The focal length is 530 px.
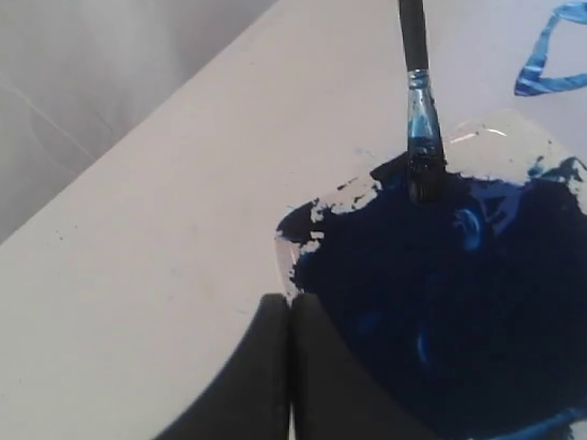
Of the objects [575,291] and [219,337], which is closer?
[575,291]

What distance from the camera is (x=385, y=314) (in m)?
0.392

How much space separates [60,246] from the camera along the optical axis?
0.606m

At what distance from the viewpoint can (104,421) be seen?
0.439 metres

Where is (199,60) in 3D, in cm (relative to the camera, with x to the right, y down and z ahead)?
(-14.4, -24.6, 80.0)

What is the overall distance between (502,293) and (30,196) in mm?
643

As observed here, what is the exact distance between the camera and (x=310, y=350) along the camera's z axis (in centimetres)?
9.1

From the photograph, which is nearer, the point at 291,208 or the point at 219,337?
the point at 219,337

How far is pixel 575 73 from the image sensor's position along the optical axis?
464 mm

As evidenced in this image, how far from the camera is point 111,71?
0.726 meters

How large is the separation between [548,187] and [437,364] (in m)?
0.158

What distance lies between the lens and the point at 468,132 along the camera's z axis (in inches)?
17.46

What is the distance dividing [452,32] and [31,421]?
0.556 m

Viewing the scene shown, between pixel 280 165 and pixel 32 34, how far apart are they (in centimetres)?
36.6

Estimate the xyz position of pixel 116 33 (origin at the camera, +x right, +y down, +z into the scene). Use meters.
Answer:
(-0.241, -0.253, 0.704)

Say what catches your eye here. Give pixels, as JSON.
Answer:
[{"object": "silvery metal ferrule", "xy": [420, 120]}]

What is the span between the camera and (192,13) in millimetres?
755
